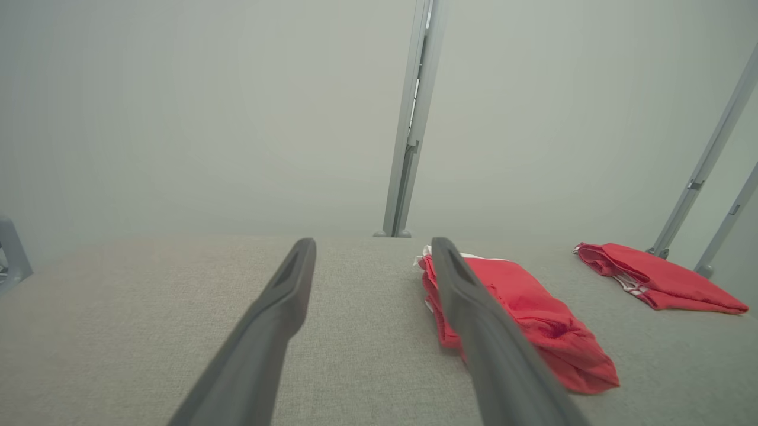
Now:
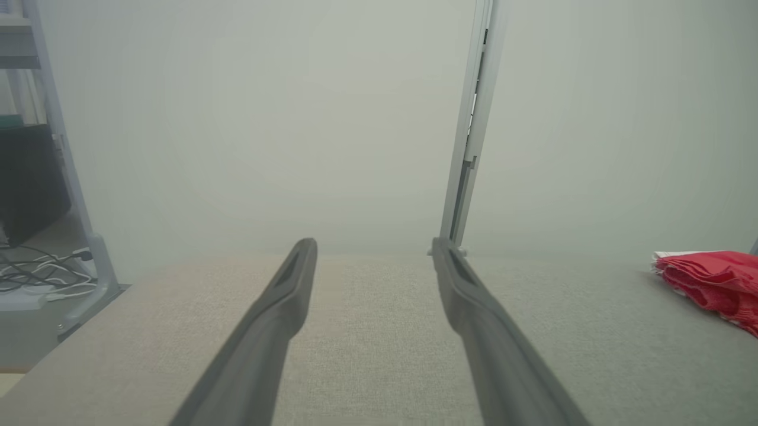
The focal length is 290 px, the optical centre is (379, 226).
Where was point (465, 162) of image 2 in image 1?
[408, 146]
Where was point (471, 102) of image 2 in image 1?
[413, 87]
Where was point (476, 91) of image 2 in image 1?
[418, 77]
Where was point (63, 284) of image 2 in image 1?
out of view
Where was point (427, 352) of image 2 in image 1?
[347, 328]
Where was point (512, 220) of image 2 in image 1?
[453, 204]
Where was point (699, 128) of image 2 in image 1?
[620, 122]
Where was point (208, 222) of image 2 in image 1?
[133, 204]
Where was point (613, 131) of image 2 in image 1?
[545, 121]
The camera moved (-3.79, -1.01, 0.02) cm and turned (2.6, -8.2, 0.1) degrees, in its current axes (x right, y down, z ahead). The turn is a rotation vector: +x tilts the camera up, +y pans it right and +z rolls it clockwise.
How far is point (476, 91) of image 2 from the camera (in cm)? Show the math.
Match in image 1: (418, 77)
Lens distortion: small
With the camera's turn undone = (418, 77) rotated by (-2.6, 8.2, -0.1) degrees = (460, 89)
Shift in x = 460 - 476 = -16 px
Pixels from centre = 460 - 379 = 81 px
Depth = (focal length * move right - pixels from centre * move ahead) / shift = (290 * (-3.79) - 81 * 0.02) / (-16) = (-1099.1 - 1.62) / (-16) = -1100.72 / (-16) = 68.8 cm
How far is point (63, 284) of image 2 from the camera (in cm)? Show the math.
Match in image 1: out of view, so can't triangulate
Depth ≈ 95.7 cm
